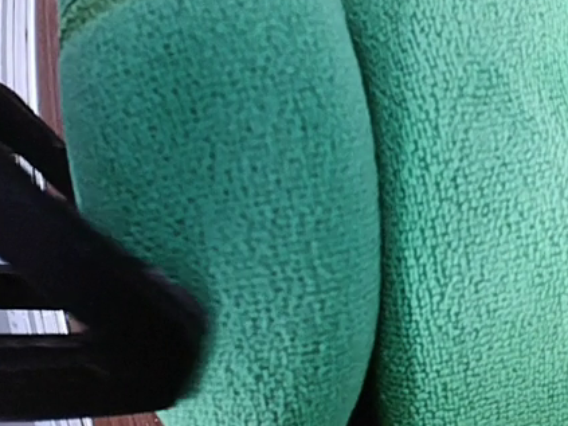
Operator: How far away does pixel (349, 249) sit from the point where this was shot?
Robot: 63 mm
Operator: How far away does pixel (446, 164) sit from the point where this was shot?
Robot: 67 mm
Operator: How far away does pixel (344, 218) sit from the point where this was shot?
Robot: 62 mm
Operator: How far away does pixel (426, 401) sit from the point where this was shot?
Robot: 69 mm
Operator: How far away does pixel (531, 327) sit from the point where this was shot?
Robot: 65 mm
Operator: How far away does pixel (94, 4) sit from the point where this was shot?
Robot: 58 mm
